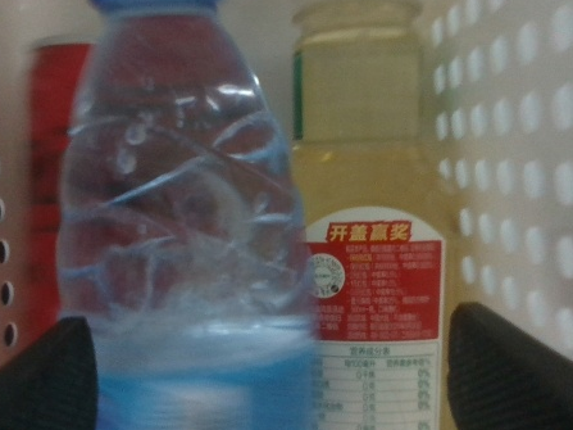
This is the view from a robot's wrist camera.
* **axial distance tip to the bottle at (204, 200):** 0.06 metres
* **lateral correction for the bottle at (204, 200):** left
